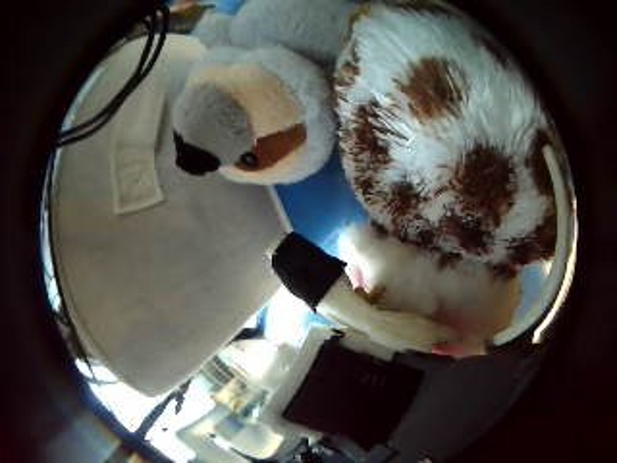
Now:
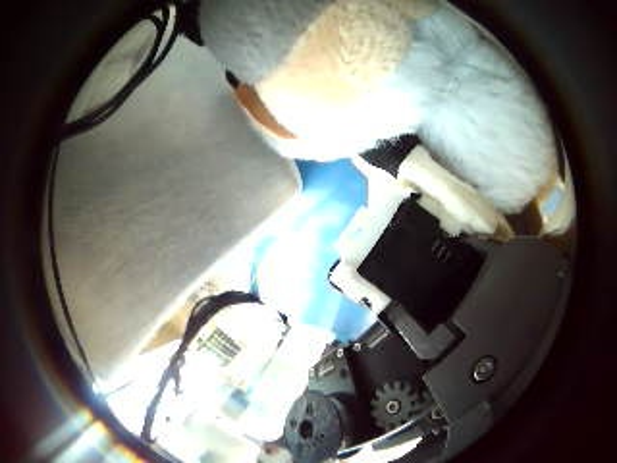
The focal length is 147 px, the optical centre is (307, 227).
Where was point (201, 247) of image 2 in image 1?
[238, 319]
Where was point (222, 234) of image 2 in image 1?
[251, 309]
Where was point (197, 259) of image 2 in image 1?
[236, 326]
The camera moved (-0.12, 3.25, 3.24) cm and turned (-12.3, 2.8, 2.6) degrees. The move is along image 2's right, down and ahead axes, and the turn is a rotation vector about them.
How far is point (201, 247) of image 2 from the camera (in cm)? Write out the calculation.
In image 1: (238, 319)
Lens distortion: too large to triangulate
Depth by eye ≈ 5.0 cm
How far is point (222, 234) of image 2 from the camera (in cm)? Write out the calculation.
In image 1: (251, 309)
Lens distortion: too large to triangulate
Depth by eye ≈ 5.8 cm
